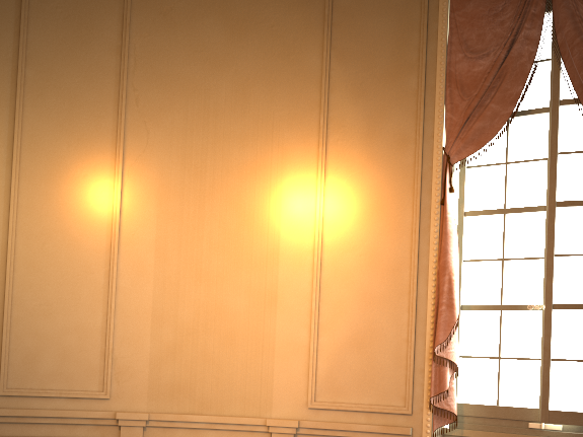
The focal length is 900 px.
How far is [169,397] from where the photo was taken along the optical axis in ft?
19.5

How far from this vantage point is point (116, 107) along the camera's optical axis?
6.20 m

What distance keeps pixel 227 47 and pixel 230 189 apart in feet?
3.21

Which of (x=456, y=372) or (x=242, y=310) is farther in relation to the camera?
(x=242, y=310)

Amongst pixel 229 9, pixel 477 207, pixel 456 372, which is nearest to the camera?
pixel 456 372

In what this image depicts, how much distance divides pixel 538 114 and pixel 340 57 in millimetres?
1373

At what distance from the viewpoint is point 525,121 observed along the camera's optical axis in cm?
584

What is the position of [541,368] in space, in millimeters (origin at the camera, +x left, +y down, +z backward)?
(-1541, 920, -5467)

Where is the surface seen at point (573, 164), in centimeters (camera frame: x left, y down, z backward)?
(-170, -32, -550)

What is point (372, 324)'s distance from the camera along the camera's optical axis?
5853 mm

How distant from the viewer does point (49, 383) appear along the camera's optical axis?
5.83 metres

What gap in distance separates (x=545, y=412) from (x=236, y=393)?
201 centimetres

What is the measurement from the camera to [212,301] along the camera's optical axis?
6063 millimetres

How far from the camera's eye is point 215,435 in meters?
5.92

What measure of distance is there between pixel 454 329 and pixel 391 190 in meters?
1.01

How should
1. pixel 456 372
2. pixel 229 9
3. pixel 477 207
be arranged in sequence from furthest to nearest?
pixel 229 9 → pixel 477 207 → pixel 456 372

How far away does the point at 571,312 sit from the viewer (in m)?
5.35

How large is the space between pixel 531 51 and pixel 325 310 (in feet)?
6.78

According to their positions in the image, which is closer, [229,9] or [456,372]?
[456,372]

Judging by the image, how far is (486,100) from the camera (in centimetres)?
575

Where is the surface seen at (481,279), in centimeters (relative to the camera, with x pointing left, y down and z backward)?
(-123, 40, -584)

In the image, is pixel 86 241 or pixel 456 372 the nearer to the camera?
pixel 456 372

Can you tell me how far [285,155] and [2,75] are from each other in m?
1.92
